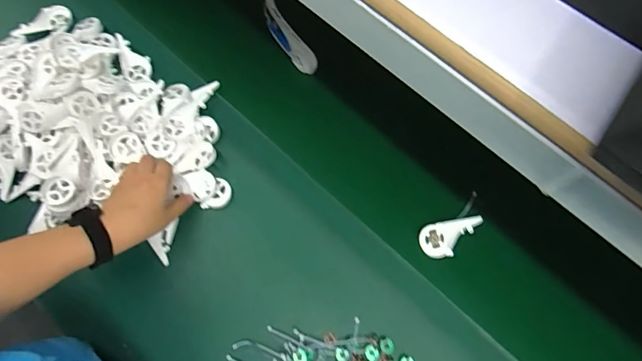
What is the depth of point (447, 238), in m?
0.61
